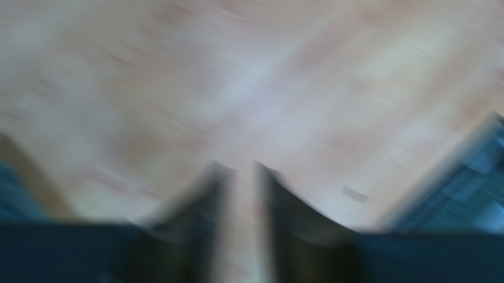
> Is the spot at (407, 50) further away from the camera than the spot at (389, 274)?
Yes.
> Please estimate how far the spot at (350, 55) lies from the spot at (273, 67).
9.6cm.
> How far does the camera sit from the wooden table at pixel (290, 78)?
29.6cm.
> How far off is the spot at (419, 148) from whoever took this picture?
39.1cm.
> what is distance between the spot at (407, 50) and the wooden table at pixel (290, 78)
16.2cm.
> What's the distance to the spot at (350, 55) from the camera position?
31.5cm.
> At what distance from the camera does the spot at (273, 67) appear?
28.6cm.
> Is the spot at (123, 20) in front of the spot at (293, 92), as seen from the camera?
Yes.
